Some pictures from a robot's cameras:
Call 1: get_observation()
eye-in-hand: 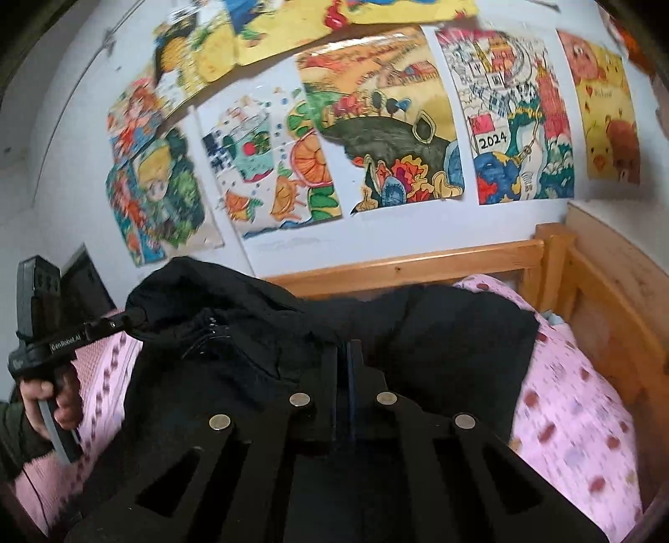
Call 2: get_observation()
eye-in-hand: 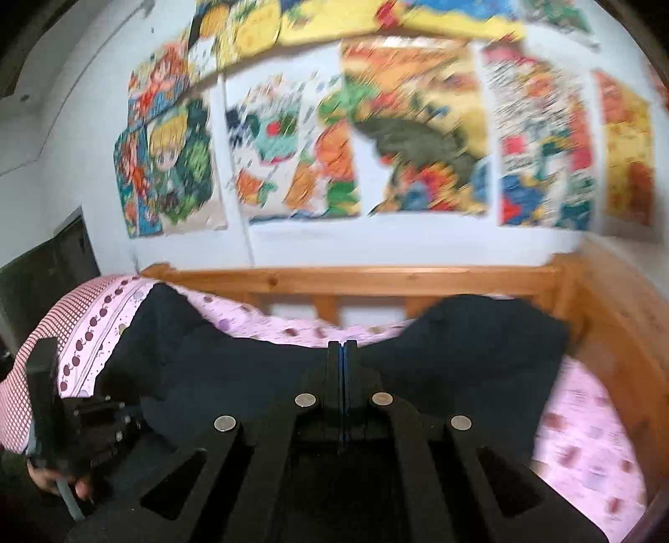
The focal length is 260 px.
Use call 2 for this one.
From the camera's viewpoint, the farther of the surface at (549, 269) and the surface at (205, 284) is the surface at (205, 284).
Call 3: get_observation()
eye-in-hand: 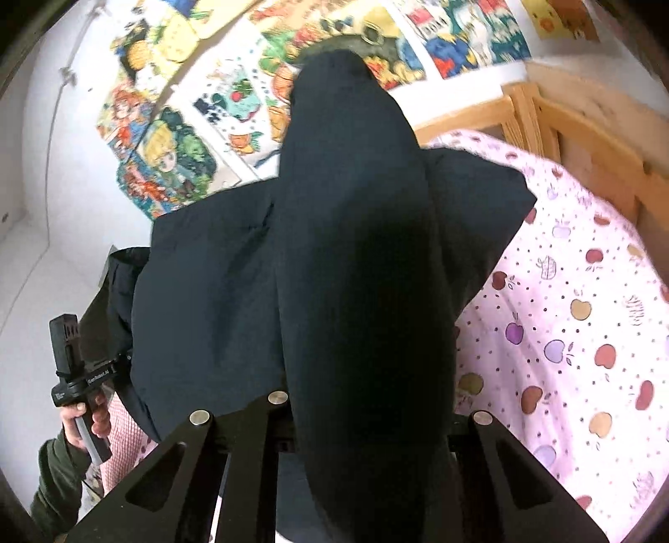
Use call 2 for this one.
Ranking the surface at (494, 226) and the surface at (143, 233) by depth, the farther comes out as the surface at (143, 233).
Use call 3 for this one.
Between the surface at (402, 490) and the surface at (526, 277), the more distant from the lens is the surface at (526, 277).
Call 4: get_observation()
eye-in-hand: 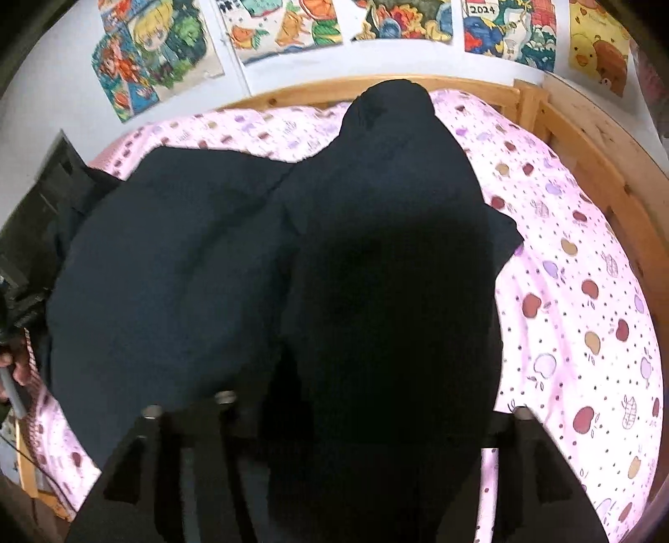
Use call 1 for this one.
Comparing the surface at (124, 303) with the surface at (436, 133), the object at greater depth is the surface at (124, 303).
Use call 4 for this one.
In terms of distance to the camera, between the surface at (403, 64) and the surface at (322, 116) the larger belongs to the surface at (403, 64).
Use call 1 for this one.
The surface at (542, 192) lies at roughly 38 centimeters from the camera.
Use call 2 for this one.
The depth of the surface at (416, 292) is 46 centimeters.
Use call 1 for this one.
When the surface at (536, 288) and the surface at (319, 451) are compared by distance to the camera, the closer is the surface at (319, 451).
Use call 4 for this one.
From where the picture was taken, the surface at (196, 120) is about 37 centimeters away.
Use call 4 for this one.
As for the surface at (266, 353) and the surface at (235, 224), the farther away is the surface at (235, 224).
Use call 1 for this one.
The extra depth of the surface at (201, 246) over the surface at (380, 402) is 56 centimeters.
